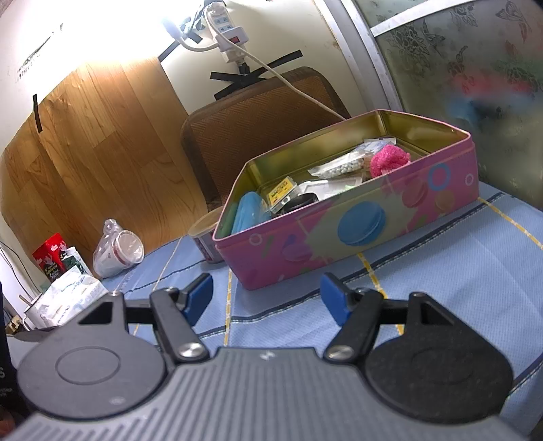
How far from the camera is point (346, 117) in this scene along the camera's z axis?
0.53 meters

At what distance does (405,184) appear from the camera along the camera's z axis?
0.20m

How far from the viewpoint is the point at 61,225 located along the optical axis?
59.8cm

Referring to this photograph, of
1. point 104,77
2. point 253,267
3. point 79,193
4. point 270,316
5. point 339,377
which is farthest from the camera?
point 79,193

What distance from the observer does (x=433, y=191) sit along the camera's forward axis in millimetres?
204

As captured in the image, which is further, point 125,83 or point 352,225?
point 125,83

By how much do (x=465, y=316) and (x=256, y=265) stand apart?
0.663 ft

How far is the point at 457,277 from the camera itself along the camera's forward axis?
0.15 metres

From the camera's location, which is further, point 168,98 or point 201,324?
point 168,98

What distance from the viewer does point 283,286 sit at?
0.26 m

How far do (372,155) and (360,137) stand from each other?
18.3 centimetres

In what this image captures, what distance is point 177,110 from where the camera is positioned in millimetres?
540

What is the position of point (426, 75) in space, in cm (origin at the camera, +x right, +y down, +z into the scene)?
(31.7, -27.3, 36.3)

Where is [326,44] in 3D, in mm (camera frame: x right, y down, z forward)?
(155, -429, 516)

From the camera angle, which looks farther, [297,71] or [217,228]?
[297,71]

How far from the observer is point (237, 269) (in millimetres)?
262

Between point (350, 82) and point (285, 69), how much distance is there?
17.0 centimetres

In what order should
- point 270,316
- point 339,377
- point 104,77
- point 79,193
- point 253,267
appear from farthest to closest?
point 79,193 > point 104,77 > point 253,267 > point 270,316 > point 339,377

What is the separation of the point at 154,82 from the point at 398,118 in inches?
21.08

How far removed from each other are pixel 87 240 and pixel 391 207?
78.4 cm

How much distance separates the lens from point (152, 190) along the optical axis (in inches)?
23.85

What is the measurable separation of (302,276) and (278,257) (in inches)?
1.31

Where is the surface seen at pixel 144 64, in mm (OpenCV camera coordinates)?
(-292, -365, 481)
